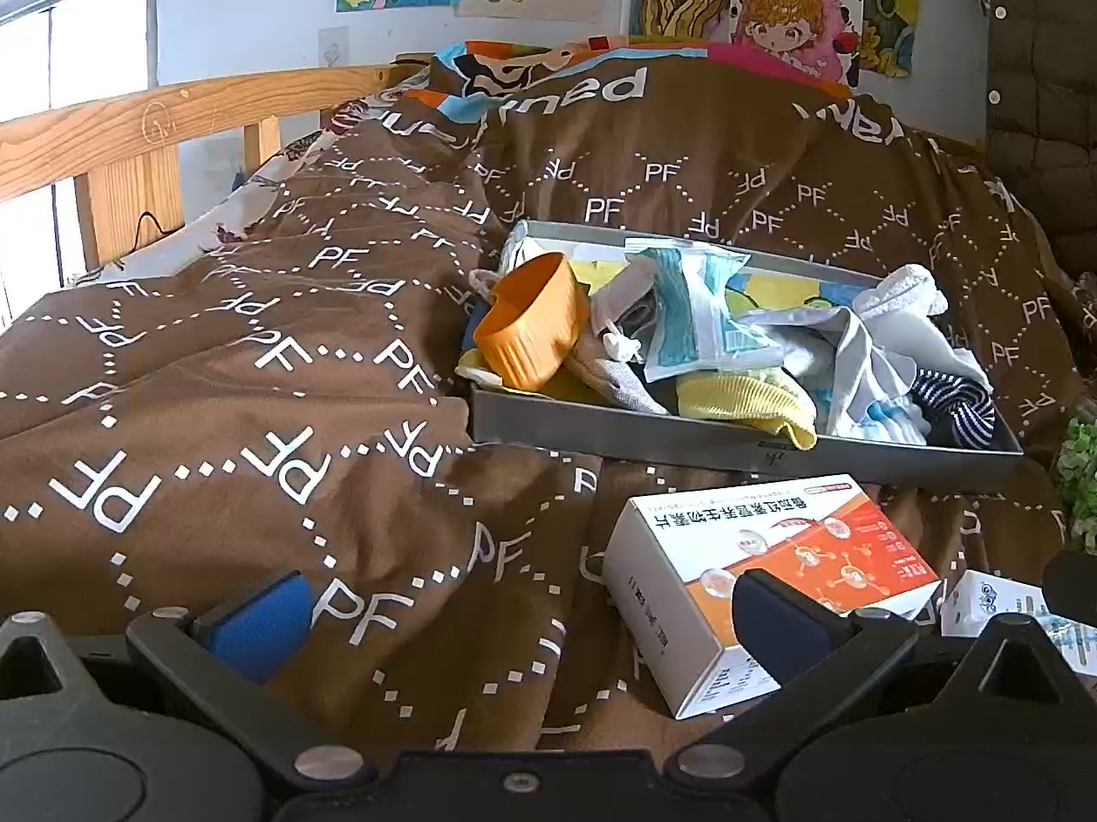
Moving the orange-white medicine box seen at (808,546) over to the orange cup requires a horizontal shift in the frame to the left.
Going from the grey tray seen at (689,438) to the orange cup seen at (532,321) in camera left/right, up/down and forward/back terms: 82 millimeters to the left, 60 millimeters up and 2 millimeters back.
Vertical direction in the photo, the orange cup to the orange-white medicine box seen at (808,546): down.
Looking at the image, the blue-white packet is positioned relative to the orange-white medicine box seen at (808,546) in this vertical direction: up.
